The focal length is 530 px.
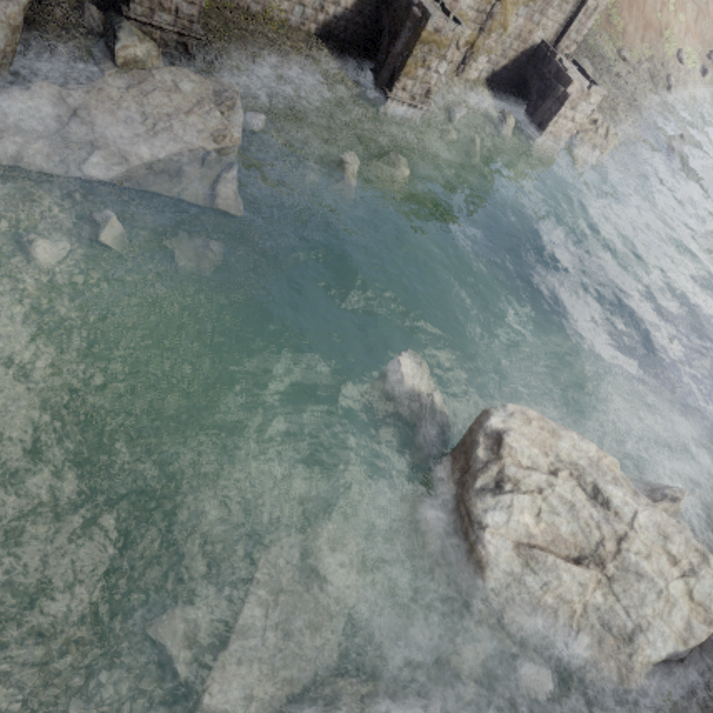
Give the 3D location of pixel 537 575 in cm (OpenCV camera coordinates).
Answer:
(373, 457, 1080)

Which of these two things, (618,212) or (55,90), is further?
(618,212)

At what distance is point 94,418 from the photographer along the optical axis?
36.3 ft

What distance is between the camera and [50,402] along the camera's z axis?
10850mm

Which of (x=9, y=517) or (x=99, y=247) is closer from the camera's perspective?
(x=9, y=517)

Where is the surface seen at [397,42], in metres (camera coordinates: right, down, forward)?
(1.53, -11.88, 21.31)

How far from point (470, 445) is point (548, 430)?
6.05ft

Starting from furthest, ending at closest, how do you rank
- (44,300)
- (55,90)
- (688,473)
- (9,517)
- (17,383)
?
1. (688,473)
2. (55,90)
3. (44,300)
4. (17,383)
5. (9,517)

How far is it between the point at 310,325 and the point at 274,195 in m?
4.83

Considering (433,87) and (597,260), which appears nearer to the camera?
(433,87)

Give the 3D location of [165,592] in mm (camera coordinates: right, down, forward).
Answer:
(-3574, 4432, 9604)

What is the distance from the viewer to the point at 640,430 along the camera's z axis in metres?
18.6

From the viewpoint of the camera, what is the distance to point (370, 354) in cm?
1571

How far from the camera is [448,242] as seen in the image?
20.7 m

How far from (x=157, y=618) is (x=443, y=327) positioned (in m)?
12.2

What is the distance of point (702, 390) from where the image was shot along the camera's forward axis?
21540mm

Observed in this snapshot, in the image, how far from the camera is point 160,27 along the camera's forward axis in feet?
55.7

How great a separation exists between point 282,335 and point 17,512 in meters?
7.49

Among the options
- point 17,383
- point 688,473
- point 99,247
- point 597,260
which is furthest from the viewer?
point 597,260

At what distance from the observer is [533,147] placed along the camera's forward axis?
27542 millimetres

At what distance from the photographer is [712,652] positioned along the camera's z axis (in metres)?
12.0

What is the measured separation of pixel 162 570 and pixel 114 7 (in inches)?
653

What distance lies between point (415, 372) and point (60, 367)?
835 cm
